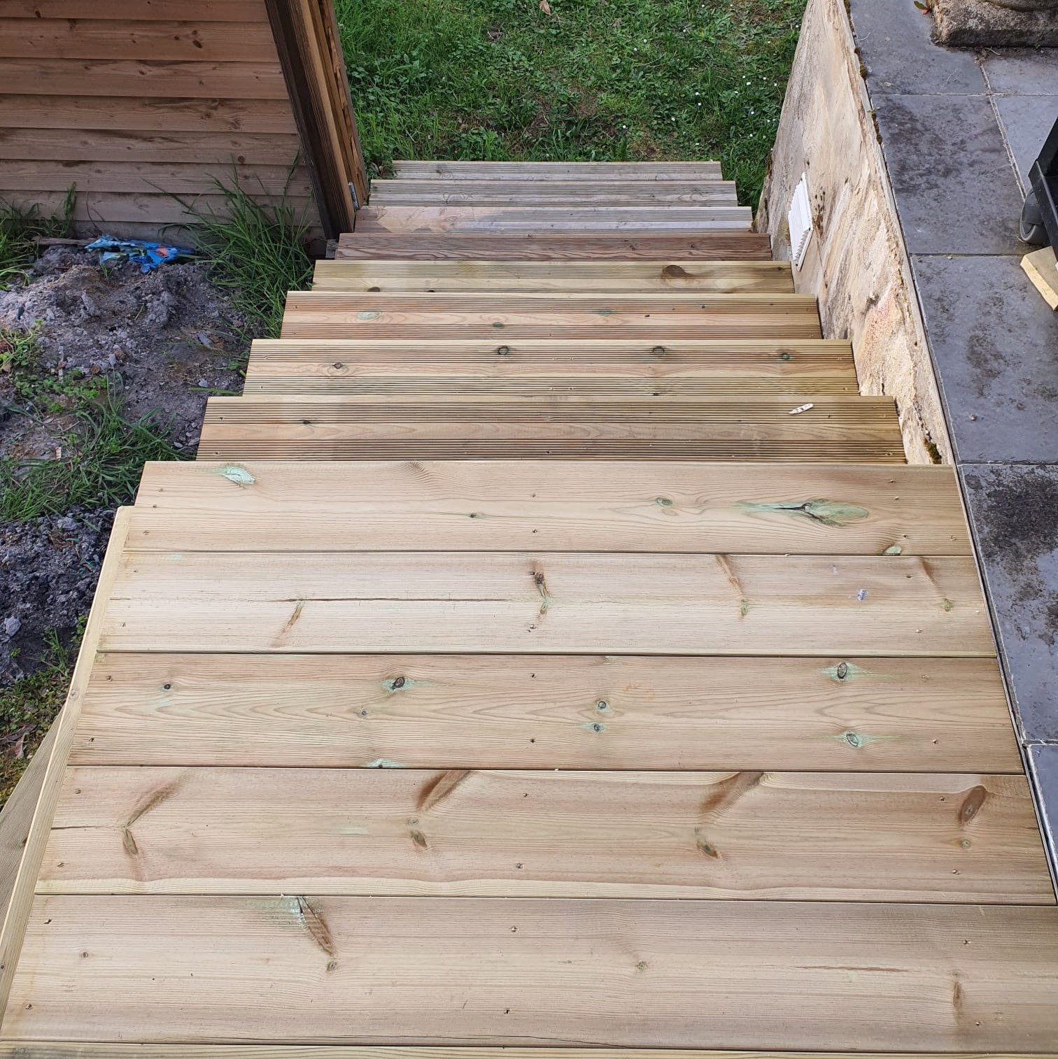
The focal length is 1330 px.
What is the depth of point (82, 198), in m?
2.77
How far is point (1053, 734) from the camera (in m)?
1.45
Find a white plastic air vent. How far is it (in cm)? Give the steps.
Pixel: (800, 222)
Edge pixels: (798, 267), (802, 174)
Size in the image = sqrt((802 - 798)**2 + (267 - 174)**2) = 93 px
Physical size ~ 17.2 cm
Depth = focal length * physical size / size in the image = 1330 * 17.2 / 93 = 246.0 cm
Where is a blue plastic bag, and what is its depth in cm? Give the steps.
Pixel: (138, 252)
Edge pixels: (85, 247), (193, 257)
Size in the image = sqrt((193 - 85)**2 + (257 - 247)**2) = 108 px
Physical size ~ 22.8 cm
Depth = focal length * physical size / size in the image = 1330 * 22.8 / 108 = 280.8 cm
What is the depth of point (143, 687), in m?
1.46
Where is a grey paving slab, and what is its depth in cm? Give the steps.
Pixel: (950, 174)
Edge pixels: (912, 96), (988, 252)
Size in the image = sqrt((988 - 912)**2 + (252 - 96)**2) = 174 px
Physical size ~ 25.6 cm
Depth = focal length * physical size / size in the image = 1330 * 25.6 / 174 = 195.7 cm
